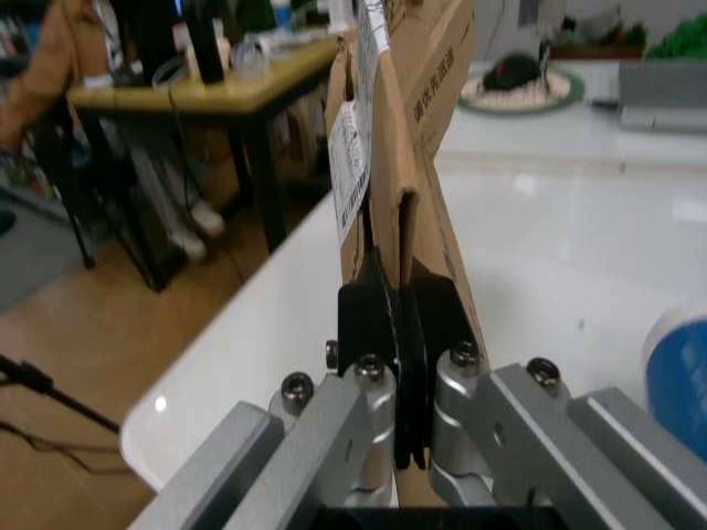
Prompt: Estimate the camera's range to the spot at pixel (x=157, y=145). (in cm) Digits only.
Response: 160.7

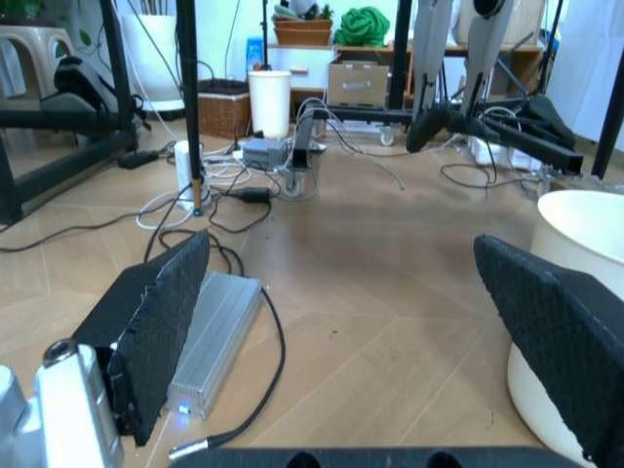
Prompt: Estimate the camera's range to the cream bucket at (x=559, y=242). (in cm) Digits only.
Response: 39.6

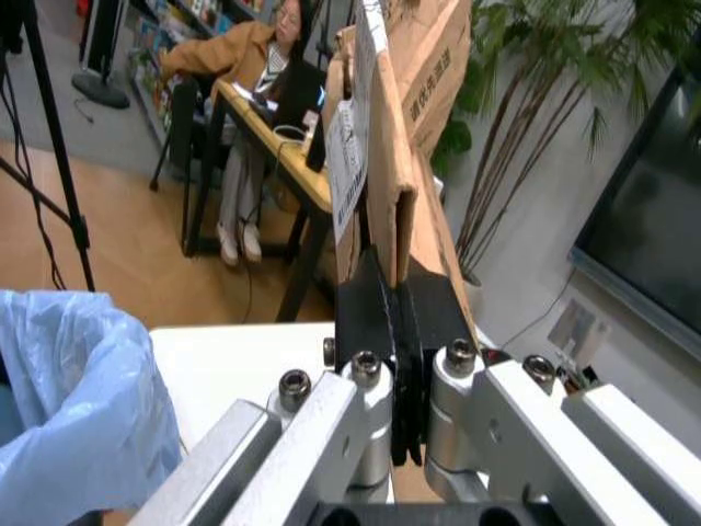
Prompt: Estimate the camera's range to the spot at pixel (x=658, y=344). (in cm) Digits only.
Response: 192.4

